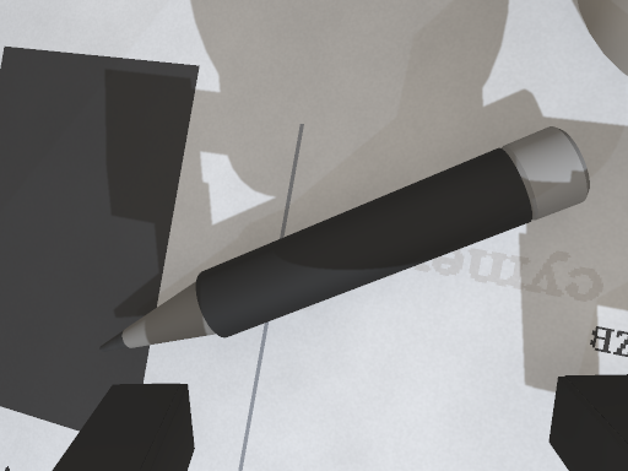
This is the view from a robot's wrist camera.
Which is nearest the camera out of the surface at (x=221, y=355) and the marker at pixel (x=373, y=241)?
marker at pixel (x=373, y=241)
Range to the surface at (x=140, y=74)? (in mm) Number only.
120
Estimate the distance between the camera and the surface at (x=153, y=14). (in mm) Number only.
120
